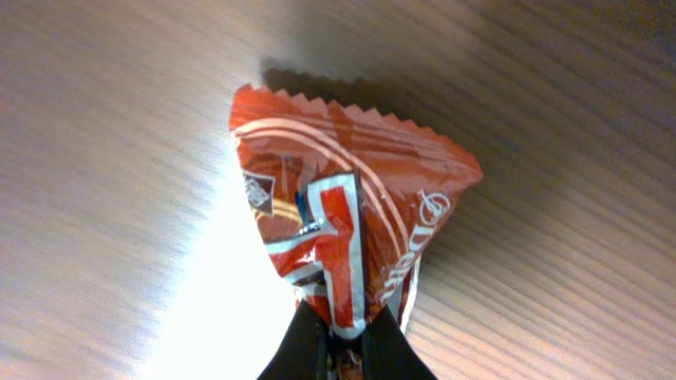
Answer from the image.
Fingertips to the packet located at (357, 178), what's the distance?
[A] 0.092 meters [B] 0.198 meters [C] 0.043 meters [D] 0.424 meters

C

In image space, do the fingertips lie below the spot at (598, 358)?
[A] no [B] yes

A

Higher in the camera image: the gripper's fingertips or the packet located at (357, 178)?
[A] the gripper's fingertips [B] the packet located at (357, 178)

B

